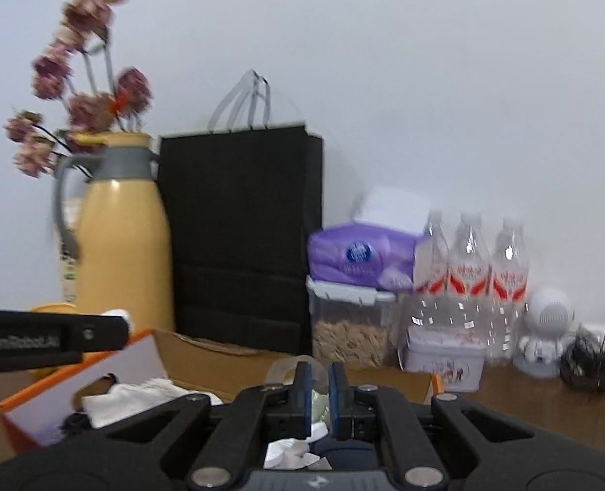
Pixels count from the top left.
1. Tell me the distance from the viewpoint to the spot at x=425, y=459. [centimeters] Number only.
6
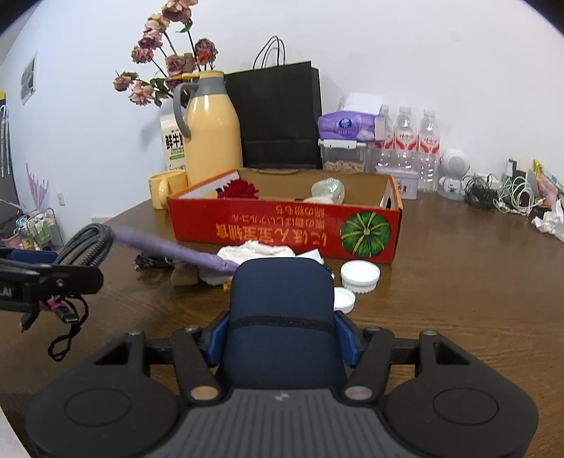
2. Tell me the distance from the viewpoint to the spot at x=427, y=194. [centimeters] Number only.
61
